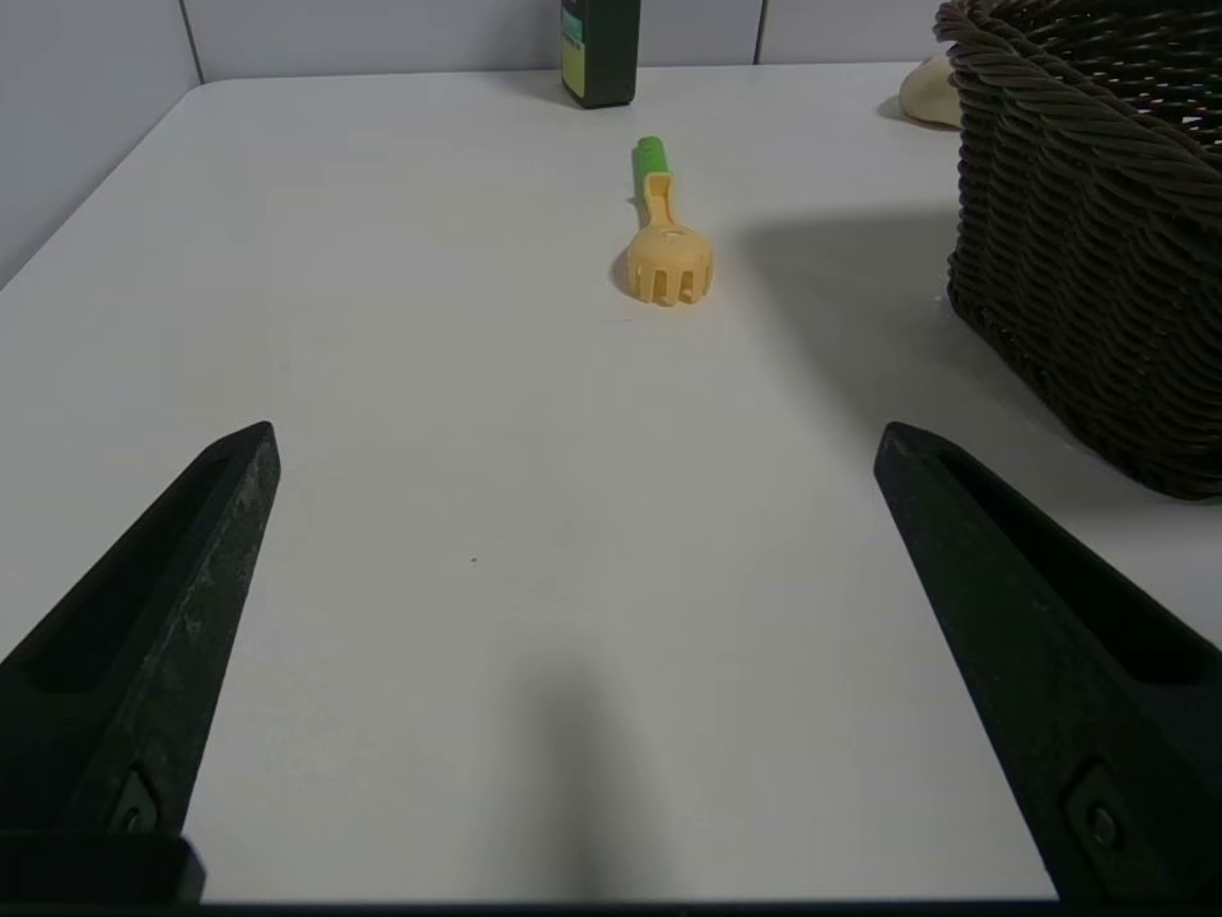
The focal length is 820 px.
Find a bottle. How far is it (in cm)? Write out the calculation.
Location: (587, 80)
Endpoints: (561, 54), (637, 54)
Apparent span = 637 - 561 = 76 px
Actual span: about 4.9 cm
Distance from the camera = focal length * actual span / apparent span = 820 * 4.9 / 76 = 52.9 cm
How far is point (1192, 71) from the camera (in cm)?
32.8
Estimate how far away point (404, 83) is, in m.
0.582
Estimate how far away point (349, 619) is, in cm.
24.6
